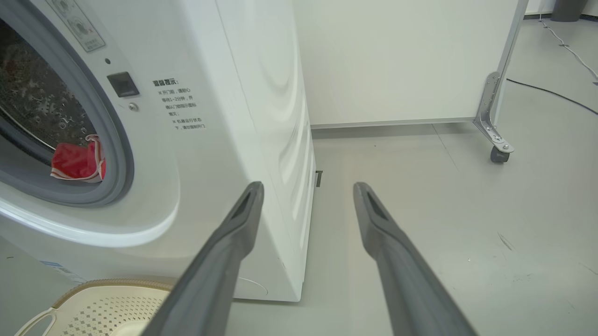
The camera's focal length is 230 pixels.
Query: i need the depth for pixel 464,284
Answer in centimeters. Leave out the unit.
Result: 43.4
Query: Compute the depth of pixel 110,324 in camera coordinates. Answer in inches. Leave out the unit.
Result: 16.9
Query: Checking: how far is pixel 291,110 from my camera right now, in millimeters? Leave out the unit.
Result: 418
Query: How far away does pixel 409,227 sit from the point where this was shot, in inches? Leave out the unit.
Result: 21.6
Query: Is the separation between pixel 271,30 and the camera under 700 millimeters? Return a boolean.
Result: True
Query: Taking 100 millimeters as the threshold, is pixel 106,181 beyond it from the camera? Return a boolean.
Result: True
